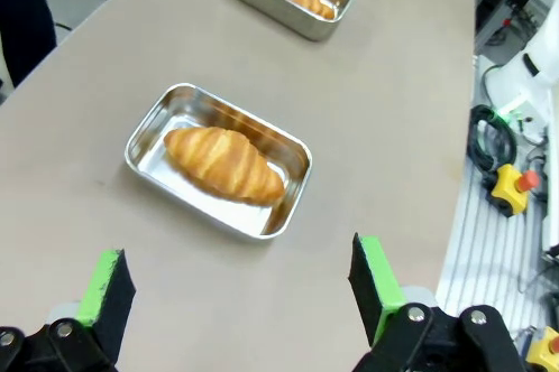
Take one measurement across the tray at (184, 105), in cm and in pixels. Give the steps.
Real span: about 19.3 cm
Edge pixels: (142, 121), (298, 202)
Apparent span = sqrt((298 - 142)^2 + (202 - 121)^2) = 176 px
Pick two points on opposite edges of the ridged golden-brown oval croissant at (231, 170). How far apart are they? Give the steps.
Real span: about 12.6 cm
Edge pixels: (186, 128), (267, 204)
Apparent span = sqrt((267 - 186)^2 + (204 - 128)^2) = 111 px
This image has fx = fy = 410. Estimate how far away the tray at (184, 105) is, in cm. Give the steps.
Distance = focal length * real span / apparent span = 410 * 19.3 / 176 = 45.0 cm
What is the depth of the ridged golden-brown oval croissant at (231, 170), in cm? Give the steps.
Distance = focal length * real span / apparent span = 410 * 12.6 / 111 = 46.5 cm
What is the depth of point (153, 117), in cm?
45.5
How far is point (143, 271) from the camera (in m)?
0.402
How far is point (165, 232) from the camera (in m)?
0.428
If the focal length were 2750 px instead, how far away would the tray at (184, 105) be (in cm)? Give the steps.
Distance = focal length * real span / apparent span = 2750 * 19.3 / 176 = 301.6 cm
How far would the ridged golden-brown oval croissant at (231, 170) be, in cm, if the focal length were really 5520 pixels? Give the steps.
Distance = focal length * real span / apparent span = 5520 * 12.6 / 111 = 626.6 cm
